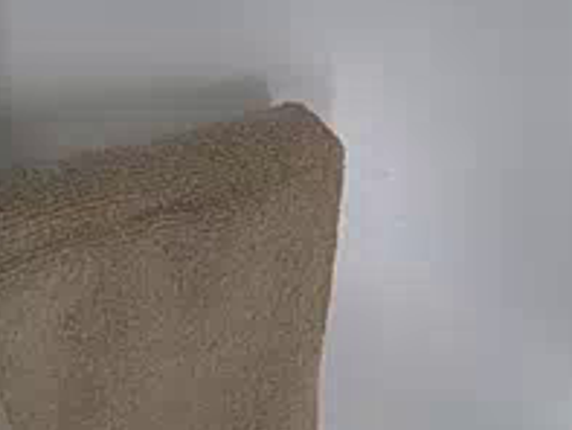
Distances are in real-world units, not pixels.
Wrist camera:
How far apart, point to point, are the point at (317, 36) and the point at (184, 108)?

63 millimetres

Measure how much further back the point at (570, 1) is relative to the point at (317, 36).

73 millimetres

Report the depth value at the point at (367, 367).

371 millimetres

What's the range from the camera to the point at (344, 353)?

353 millimetres

